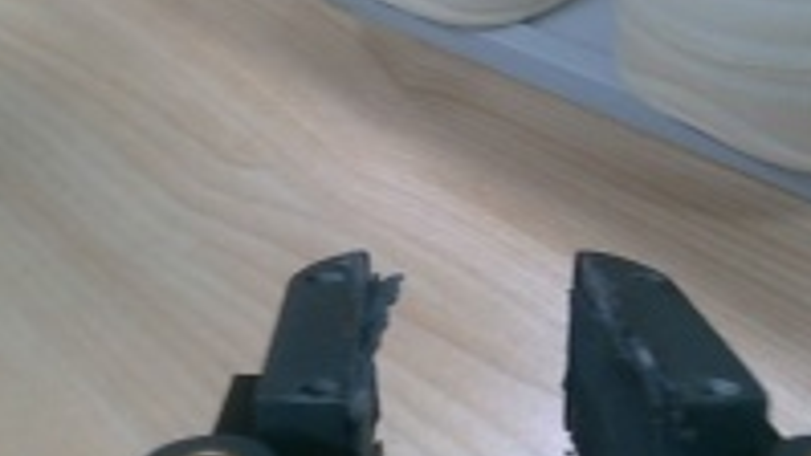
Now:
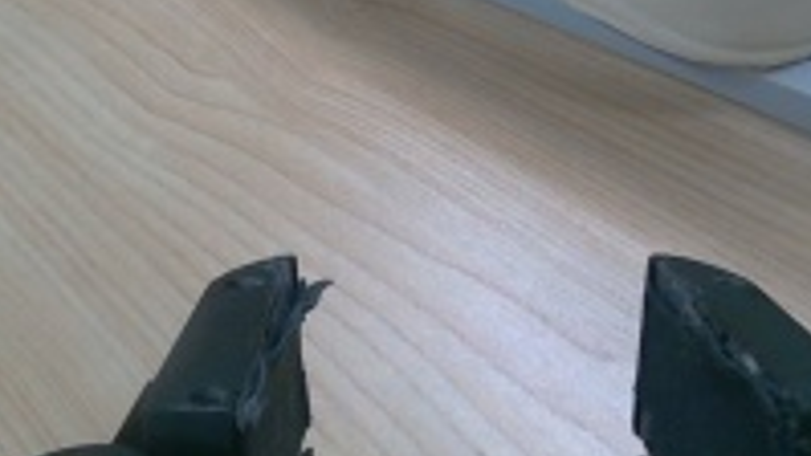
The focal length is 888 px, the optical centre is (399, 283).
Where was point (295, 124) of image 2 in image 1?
[345, 221]
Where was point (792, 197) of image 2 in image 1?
out of view
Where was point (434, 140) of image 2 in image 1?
[500, 242]
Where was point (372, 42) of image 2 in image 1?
[423, 133]
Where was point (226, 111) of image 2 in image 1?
[267, 206]
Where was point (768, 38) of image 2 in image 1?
out of view
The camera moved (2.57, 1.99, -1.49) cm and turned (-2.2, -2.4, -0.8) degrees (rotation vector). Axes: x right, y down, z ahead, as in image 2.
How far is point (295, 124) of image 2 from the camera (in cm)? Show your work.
In image 1: (345, 221)
Lens distortion: small
Corrected for the turn = (345, 221) rotated by (2.2, 2.4, 0.8) degrees = (383, 186)
Disparity in x = 383 - 295 = 88 px
Pixels from centre = 383 - 399 = -16 px
Depth = (focal length * move right - pixels from centre * move ahead) / disparity = (888 * 2.57 - (-16) * (-1.49)) / 88 = (2282.16 - 23.84) / 88 = 2258.32 / 88 = 25.7 cm
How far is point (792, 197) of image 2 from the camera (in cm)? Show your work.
In image 1: out of view, so can't triangulate
Estimated depth ~ 19.8 cm
